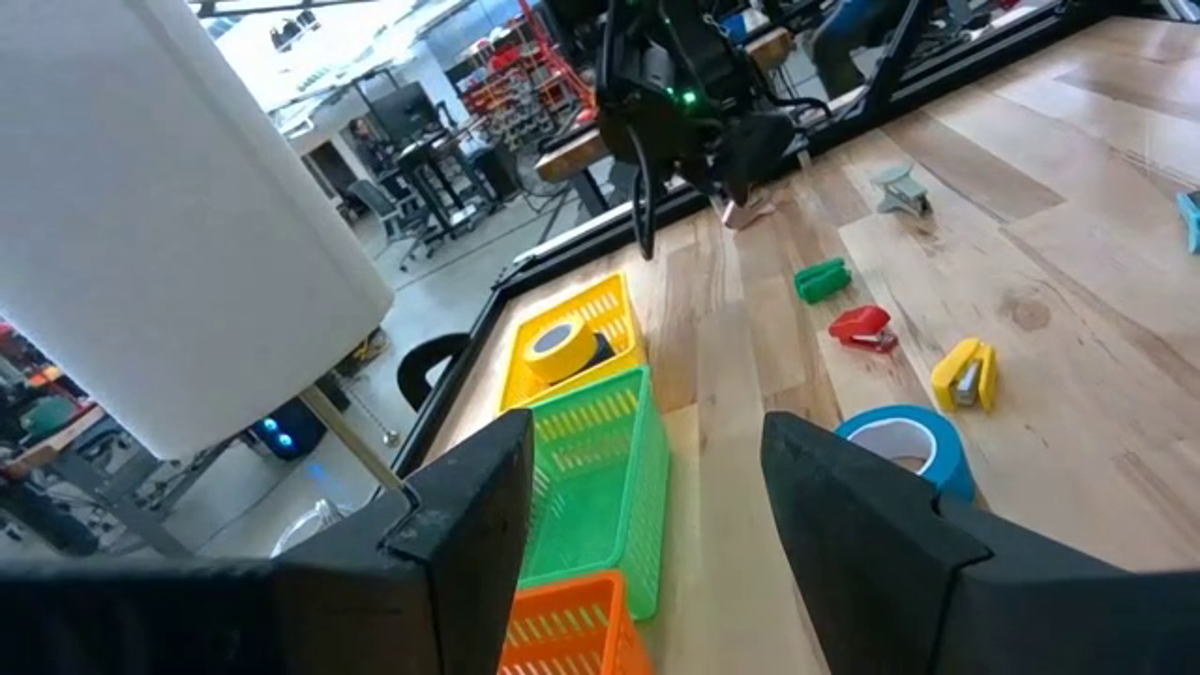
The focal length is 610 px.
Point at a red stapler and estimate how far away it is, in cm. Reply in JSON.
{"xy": [859, 330], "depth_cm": 37.1}
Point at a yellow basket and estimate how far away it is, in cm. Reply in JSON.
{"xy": [602, 306], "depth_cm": 55.0}
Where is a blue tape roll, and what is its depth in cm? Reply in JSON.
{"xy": [897, 430], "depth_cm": 28.7}
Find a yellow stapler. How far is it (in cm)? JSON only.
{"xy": [964, 375], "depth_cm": 30.3}
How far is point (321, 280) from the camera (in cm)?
30.5
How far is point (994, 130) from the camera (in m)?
0.534
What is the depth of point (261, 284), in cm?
28.8
